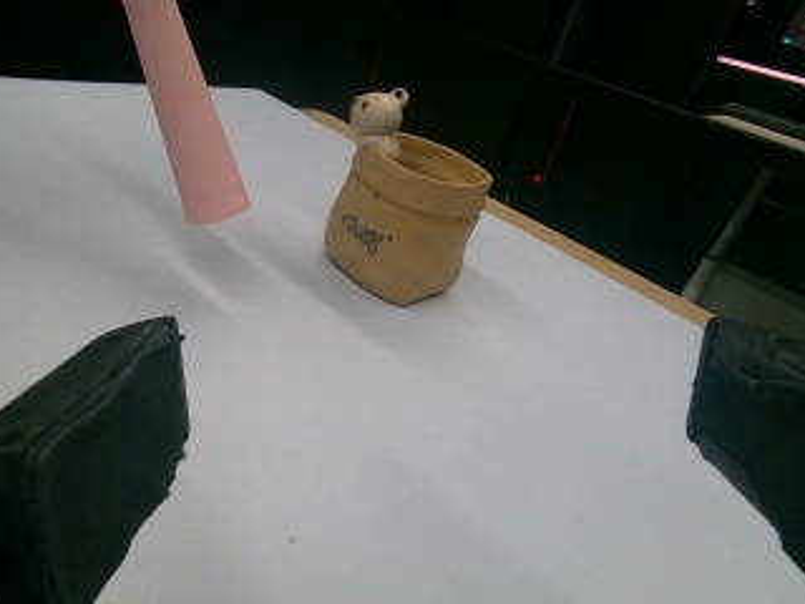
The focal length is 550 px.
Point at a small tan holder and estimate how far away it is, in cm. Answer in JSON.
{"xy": [408, 205], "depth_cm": 28.1}
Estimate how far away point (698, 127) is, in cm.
101.2
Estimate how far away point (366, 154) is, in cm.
29.3
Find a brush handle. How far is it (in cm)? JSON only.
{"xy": [212, 192], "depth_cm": 24.0}
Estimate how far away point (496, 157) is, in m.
1.660
